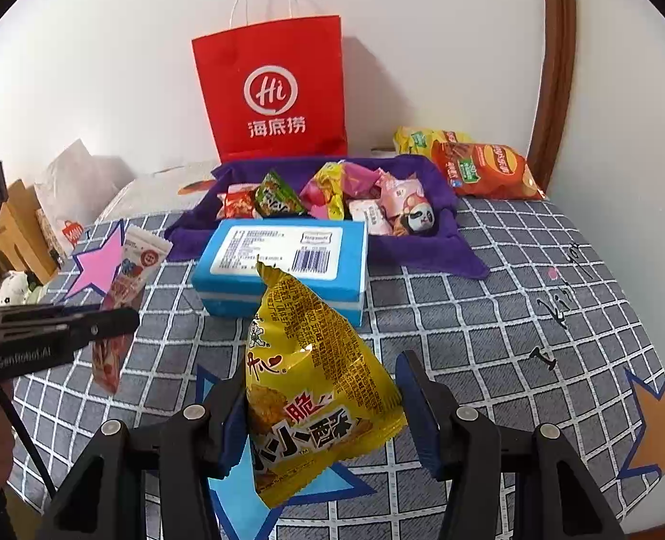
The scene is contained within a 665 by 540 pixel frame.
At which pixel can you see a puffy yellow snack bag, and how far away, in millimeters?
(311, 376), 90 millimeters

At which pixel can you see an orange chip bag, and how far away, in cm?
[483, 171], 40.4 cm

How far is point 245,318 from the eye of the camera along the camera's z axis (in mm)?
277

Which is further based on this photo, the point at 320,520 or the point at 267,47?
the point at 267,47

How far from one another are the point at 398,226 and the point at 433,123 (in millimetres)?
376

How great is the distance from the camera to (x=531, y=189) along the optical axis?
1.313 feet

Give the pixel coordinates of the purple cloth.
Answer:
(450, 252)

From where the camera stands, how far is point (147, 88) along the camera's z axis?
44.4 cm

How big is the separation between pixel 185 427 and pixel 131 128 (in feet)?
2.327

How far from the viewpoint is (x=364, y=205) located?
0.352 metres

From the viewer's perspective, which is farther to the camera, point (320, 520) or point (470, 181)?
point (470, 181)

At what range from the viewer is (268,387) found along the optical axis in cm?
8.7

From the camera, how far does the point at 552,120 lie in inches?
18.38

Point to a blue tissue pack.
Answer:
[287,266]

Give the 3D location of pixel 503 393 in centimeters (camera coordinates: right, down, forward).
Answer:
(14.5, 10.3, 20.2)

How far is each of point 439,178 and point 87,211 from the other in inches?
28.05

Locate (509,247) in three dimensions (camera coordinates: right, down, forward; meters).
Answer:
(0.229, -0.031, 0.331)

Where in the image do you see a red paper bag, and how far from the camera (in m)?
(273, 90), 0.387 m

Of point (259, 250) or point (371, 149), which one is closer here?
point (259, 250)

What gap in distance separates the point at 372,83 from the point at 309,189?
0.978 feet

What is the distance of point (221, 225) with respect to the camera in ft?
0.980

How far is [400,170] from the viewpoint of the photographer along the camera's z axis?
440 mm
